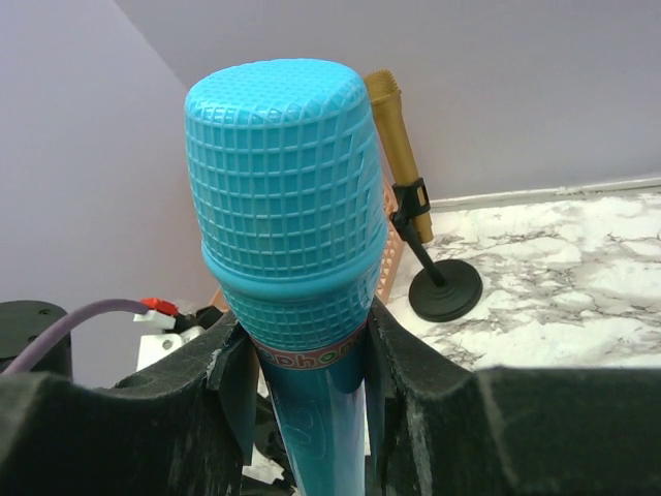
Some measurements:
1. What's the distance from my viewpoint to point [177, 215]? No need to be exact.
81 centimeters.
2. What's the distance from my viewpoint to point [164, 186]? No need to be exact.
79 centimeters.
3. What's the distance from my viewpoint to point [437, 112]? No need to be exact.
65 centimeters.
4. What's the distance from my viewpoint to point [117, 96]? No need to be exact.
72 centimeters.
